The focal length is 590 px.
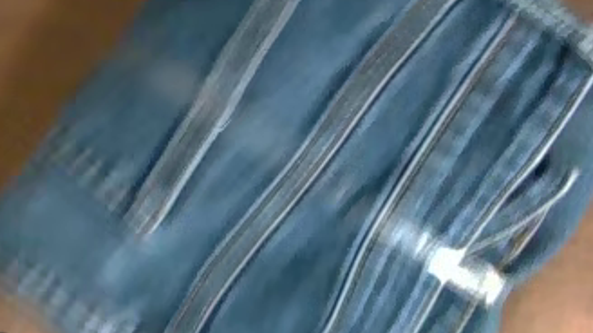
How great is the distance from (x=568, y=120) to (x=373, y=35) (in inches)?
3.42

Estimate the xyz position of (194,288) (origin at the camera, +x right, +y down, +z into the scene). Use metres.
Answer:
(-0.041, 0.050, 0.241)

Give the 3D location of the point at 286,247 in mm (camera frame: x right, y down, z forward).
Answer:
(-4, 32, 239)

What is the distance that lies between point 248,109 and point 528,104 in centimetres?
11.0

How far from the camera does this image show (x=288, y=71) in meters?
0.228

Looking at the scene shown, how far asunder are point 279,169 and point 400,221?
0.052m

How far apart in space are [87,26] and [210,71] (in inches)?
3.49

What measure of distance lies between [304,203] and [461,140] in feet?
0.219

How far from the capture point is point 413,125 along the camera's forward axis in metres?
0.230

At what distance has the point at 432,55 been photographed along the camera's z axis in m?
0.226

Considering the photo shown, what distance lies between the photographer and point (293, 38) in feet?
0.742

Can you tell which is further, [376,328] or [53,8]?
[53,8]

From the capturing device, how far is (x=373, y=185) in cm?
23.4

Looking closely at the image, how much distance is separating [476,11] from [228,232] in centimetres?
13.0

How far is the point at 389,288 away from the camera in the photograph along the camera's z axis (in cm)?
23.9

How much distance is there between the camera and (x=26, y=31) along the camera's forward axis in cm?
28.3

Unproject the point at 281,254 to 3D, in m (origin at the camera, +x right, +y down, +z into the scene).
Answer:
(-0.006, 0.035, 0.239)

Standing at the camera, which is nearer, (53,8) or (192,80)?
(192,80)

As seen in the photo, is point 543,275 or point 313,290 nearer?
point 313,290

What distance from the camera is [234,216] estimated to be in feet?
0.776

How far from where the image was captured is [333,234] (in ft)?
0.778
